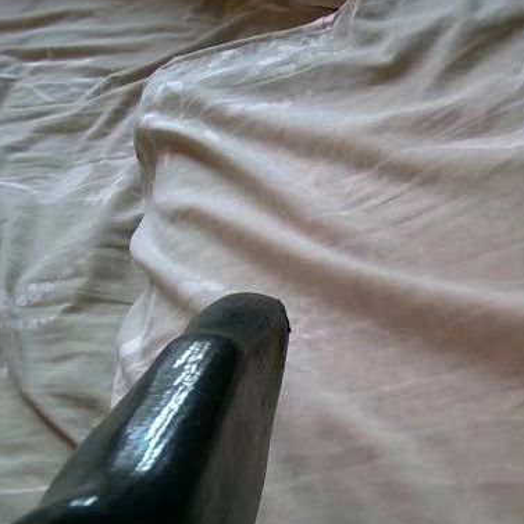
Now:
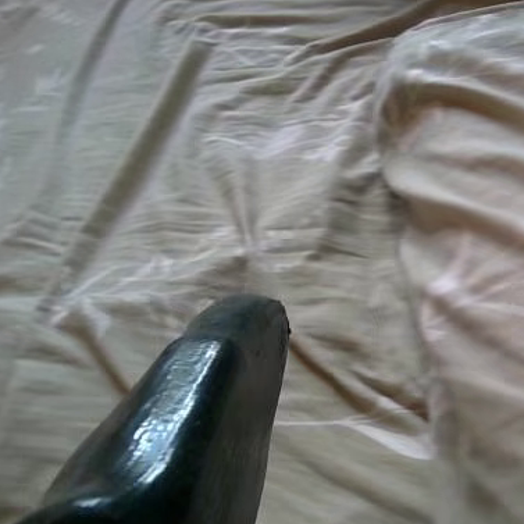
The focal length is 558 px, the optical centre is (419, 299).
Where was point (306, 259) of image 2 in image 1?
[63, 312]
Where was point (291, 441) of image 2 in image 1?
[13, 509]
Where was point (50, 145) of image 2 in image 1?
out of view
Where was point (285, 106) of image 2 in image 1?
[78, 144]
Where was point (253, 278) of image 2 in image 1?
[4, 338]
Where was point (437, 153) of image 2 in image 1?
[156, 203]
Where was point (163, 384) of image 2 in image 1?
on the gripper
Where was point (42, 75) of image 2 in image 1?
out of view
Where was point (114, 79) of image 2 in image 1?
out of view
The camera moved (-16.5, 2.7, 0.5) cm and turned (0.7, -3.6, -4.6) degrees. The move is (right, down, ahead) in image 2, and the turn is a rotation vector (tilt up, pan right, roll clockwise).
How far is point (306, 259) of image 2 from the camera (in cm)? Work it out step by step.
In image 1: (63, 312)
Lens distortion: small
Without the rotation = (63, 312) rotated by (-0.7, 3.6, 4.6) degrees = (110, 292)
Shift in x = 110 − 306 = -196 px
Pixels from centre = 110 − 419 = -309 px
Depth = (focal length × move right − pixels from centre × move ahead) / shift = (558 × (-16.5) − (-309) × 0.5) / (-196) = (-9207 − (-154.5)) / (-196) = -9052.5 / (-196) = 46.2 cm
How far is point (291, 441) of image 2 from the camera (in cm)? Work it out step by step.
In image 1: (13, 509)
Lens distortion: small
Without the rotation = (13, 509) rotated by (-0.7, 3.6, 4.6) degrees = (48, 477)
Shift in x = 48 − 291 = -243 px
Pixels from centre = 48 − 419 = -371 px
Depth = (focal length × move right − pixels from centre × move ahead) / shift = (558 × (-16.5) − (-371) × 0.5) / (-243) = (-9207 − (-185.5)) / (-243) = -9021.5 / (-243) = 37.1 cm
